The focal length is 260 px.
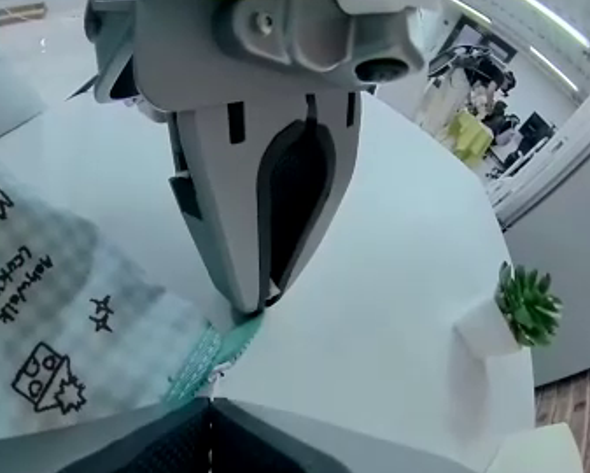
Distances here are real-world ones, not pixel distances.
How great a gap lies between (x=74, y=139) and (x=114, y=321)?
17.6 centimetres

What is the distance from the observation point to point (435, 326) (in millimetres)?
221

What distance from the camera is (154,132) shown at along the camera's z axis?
20.2cm

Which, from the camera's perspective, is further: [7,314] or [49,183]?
[49,183]

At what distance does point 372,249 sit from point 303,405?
14.7cm

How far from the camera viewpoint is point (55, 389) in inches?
2.32

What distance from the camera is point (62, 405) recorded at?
0.059 m

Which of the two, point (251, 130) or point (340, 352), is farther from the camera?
point (340, 352)

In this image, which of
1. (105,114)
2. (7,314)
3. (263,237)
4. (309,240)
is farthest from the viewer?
(105,114)

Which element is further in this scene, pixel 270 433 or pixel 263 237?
pixel 263 237

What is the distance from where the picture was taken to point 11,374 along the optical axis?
4.9 centimetres

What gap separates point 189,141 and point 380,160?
1.066 ft

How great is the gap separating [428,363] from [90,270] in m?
0.232

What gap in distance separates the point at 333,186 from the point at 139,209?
12.0 cm

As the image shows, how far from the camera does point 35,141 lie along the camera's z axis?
143mm

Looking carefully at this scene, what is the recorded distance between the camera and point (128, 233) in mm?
137

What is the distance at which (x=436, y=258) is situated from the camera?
287 mm

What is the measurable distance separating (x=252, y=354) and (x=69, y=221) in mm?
111

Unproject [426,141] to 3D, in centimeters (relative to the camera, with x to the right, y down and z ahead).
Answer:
(28.8, -20.4, 57.2)

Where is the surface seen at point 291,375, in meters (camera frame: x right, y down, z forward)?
(0.001, 0.075, 0.134)

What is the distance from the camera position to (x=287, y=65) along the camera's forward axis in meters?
0.092

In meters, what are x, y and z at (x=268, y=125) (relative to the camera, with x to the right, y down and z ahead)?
(-0.009, -0.046, 0.107)

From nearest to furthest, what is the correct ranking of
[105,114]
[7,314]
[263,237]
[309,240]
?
[7,314]
[263,237]
[309,240]
[105,114]
